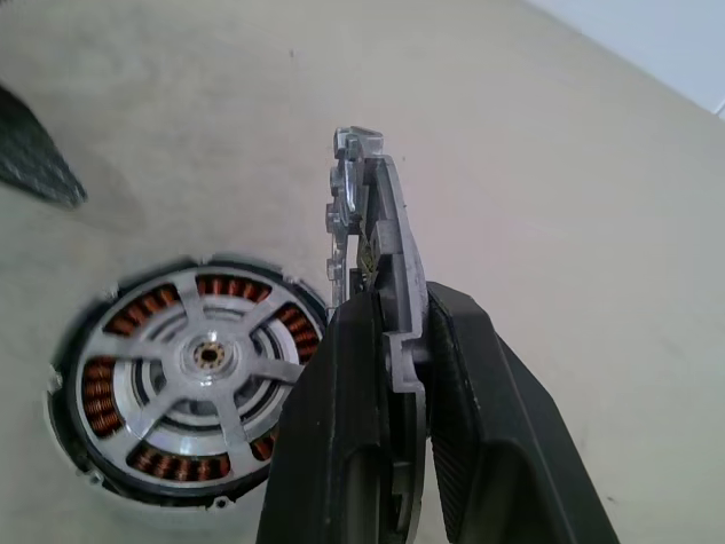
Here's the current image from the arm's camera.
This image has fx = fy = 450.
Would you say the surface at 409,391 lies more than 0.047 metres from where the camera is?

Yes.

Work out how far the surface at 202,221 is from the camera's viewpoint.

0.224 metres.

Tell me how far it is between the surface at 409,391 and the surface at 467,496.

0.016 metres.

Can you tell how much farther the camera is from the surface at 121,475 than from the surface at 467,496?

0.062 metres.

